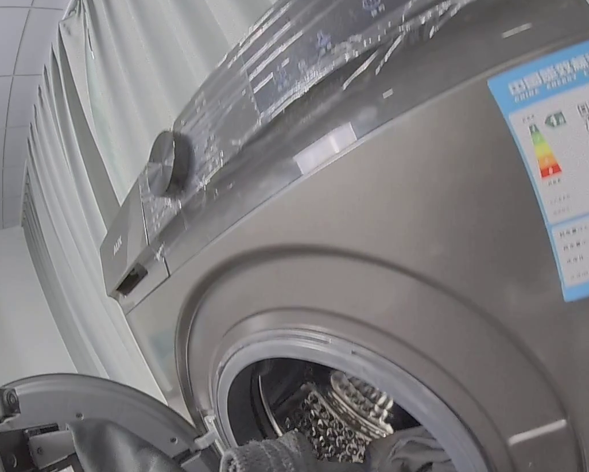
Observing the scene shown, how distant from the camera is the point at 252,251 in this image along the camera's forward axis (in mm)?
229

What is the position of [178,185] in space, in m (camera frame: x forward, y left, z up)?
(0.251, 0.098, 0.046)

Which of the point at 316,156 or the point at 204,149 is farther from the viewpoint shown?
the point at 204,149

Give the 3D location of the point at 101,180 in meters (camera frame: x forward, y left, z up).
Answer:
(1.401, 0.976, 0.322)

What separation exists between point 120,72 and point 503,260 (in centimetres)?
156.6

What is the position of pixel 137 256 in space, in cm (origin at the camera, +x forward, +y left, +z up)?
(33.0, 18.4, -1.8)

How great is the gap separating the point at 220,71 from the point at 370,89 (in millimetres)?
132

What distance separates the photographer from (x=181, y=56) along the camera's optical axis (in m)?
0.979

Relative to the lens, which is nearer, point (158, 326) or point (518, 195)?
point (518, 195)

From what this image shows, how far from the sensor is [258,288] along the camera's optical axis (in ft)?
0.804

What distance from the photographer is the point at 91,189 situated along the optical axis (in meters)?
1.418

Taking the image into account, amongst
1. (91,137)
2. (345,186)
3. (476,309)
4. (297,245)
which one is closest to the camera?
(476,309)

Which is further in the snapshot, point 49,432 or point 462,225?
point 49,432

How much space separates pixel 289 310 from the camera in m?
0.232

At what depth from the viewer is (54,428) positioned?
10.39 inches

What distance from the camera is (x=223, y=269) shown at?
256 millimetres

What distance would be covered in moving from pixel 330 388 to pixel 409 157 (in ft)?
1.842

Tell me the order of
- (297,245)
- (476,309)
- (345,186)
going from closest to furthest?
(476,309) → (345,186) → (297,245)

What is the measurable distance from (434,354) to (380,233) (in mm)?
83

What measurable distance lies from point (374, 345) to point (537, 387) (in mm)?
107

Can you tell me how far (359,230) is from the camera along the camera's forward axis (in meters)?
0.176

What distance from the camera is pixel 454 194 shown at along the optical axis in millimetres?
142

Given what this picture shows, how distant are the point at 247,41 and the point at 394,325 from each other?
0.737 ft
